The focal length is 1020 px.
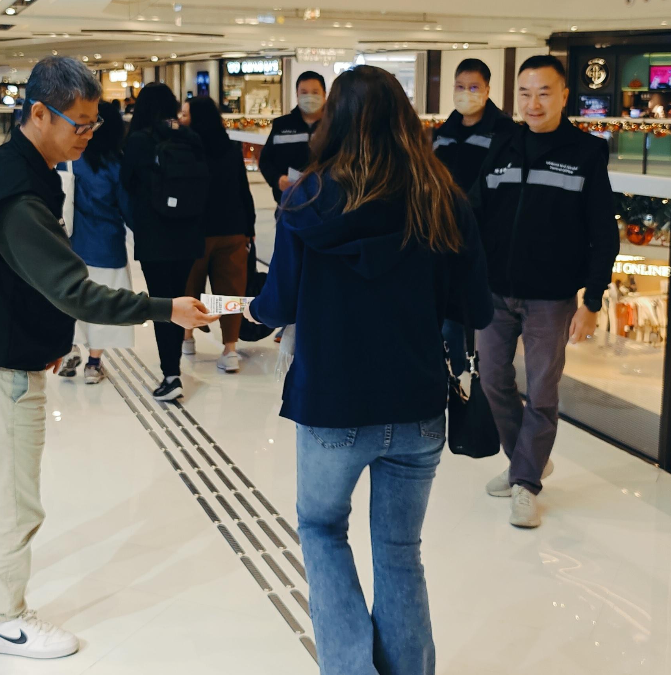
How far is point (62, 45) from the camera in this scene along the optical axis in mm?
32468

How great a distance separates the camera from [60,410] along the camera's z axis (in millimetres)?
5029

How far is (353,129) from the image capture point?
6.68 feet

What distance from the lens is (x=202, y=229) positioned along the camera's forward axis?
5394 millimetres

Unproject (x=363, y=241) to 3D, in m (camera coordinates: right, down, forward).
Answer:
(0.05, -0.19, 2.00)

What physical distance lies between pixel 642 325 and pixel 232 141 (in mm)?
2501

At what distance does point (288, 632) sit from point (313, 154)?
4.66ft

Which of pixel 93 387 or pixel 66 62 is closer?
pixel 66 62

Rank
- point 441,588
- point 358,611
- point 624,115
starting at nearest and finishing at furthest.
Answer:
point 358,611 < point 441,588 < point 624,115

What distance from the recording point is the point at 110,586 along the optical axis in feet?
10.4

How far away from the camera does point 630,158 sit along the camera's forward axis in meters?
6.19

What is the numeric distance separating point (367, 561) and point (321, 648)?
1053 mm

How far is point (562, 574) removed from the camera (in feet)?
10.7

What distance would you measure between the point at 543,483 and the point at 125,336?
2302 mm

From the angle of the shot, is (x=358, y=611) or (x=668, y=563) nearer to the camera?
(x=358, y=611)

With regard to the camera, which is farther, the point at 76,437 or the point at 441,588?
the point at 76,437

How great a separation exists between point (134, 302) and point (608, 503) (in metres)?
2.21

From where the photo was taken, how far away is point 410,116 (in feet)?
6.77

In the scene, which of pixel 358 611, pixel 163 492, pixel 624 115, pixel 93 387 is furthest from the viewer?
pixel 624 115

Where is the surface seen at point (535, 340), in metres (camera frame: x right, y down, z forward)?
(0.71, 0.01, 3.64)

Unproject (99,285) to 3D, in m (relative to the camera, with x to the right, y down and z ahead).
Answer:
(-0.55, -0.12, 2.39)

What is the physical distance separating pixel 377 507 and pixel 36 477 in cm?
100

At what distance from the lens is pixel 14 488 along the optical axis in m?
2.64
